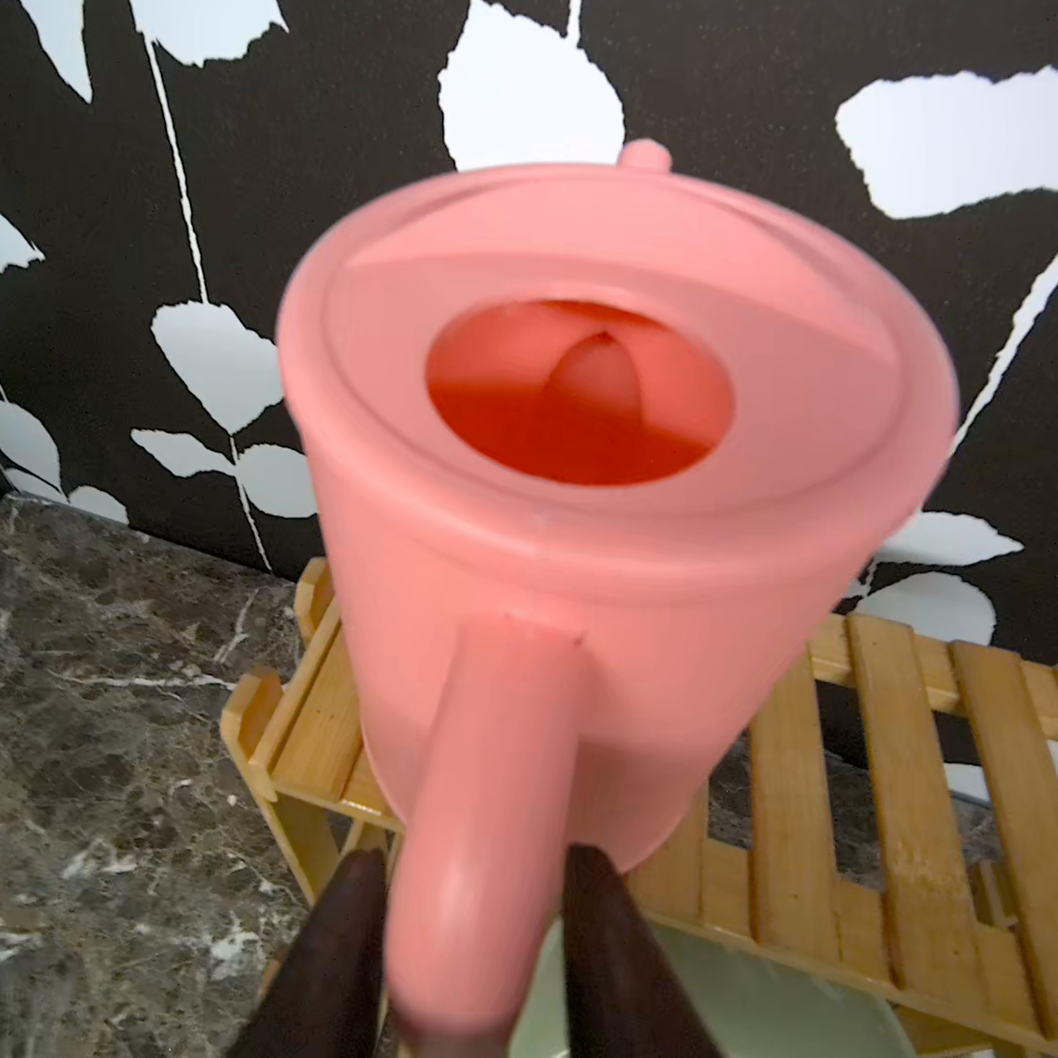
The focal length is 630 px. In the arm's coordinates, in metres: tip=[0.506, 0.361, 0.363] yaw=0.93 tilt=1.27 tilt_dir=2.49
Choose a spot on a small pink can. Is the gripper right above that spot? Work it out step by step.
Small pink can: pixel (588, 517)
Where the gripper would land: (470, 871)
Gap right in the picture ≈ 0.011 m
Gap up in the picture ≈ 0.015 m
Picture right, in the arm's axes = (cos(yaw), sin(yaw)) = (cos(0.93), sin(0.93)) = (0.598, 0.802)
Picture up, in the arm's axes = (-sin(yaw), cos(yaw)) = (-0.802, 0.598)
Move = gap right * picture right + gap up * picture up = 0.011 * (0.598, 0.802) + 0.015 * (-0.802, 0.598) = (-0.005, 0.018) m
Goal = tip + move = (0.506, 0.361) + (-0.005, 0.018) = (0.501, 0.379) m
Distance to move = sqrt((-0.005)^2 + 0.018^2) = 0.019 m
Lined up (within 0.02 m)? 0.019 < 0.02, so yes
